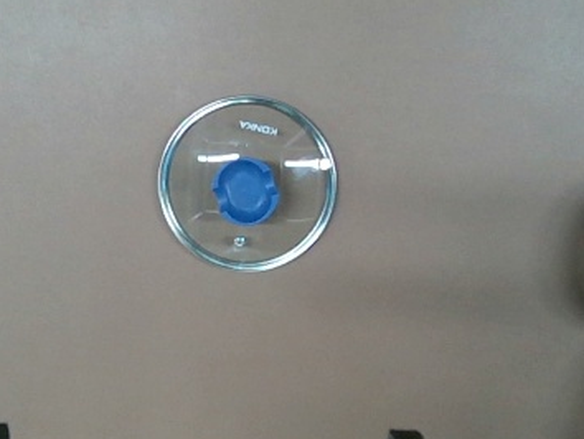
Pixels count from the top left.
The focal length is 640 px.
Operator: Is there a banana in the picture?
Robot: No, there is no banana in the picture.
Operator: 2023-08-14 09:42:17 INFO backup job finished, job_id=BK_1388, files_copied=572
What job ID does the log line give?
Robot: BK_1388
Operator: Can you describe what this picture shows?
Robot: A round clear glass lid with a shiny metal rim and a blue piece at its center lies on a plain brownish surface.
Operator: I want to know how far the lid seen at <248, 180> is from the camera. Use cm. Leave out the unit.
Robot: 57.1
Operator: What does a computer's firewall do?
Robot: It filters network traffic to help block unwanted connections.
